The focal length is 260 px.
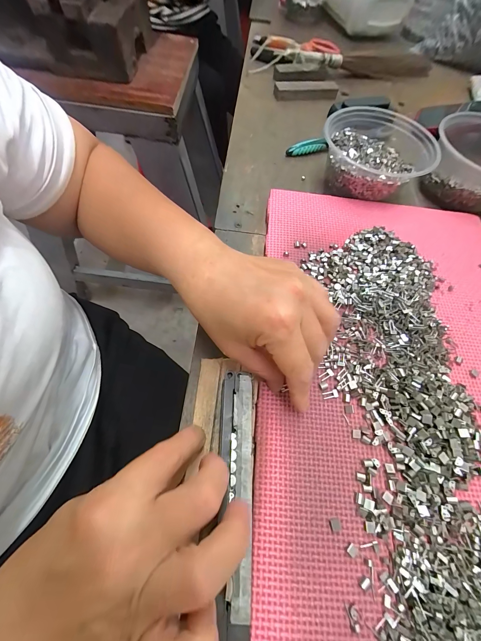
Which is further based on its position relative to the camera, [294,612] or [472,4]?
[472,4]

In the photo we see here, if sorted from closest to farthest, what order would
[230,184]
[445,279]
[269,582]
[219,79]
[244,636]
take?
[244,636], [269,582], [445,279], [230,184], [219,79]

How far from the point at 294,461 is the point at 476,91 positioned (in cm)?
74.5

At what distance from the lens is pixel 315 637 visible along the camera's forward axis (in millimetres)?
152

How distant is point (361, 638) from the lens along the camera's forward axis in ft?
0.50

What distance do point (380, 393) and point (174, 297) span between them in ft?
3.01

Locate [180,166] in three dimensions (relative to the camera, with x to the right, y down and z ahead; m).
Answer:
(-0.133, -0.343, 0.581)

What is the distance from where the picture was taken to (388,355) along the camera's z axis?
23.1 cm

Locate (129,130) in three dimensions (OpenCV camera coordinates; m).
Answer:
(-0.220, -0.377, 0.519)

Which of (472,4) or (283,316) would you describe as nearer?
(283,316)

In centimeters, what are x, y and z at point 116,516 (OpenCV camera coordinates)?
(-5.8, 9.1, 12.2)

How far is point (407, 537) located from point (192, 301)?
0.700 feet

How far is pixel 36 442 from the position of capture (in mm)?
220

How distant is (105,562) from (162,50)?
2.678 ft

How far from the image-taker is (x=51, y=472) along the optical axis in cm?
22.7

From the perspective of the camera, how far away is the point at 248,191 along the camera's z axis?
33.2 centimetres

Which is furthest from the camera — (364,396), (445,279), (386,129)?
(386,129)

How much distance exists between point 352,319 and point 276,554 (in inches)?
7.41

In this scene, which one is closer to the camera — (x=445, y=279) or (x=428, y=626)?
(x=428, y=626)

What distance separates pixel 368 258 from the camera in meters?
0.28

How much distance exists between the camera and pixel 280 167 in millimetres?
361

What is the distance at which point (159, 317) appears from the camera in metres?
0.99

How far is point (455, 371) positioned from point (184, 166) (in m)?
0.61
